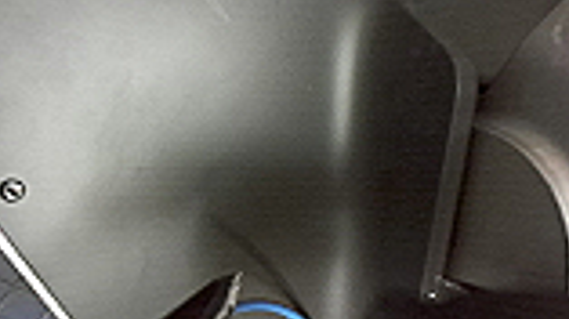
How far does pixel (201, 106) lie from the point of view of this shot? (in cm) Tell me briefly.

About 15.0 cm from the camera.

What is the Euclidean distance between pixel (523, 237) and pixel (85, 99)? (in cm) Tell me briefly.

Roughly 18.1 cm in a straight line.

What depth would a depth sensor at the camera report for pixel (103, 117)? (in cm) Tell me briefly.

Around 13.8 cm.

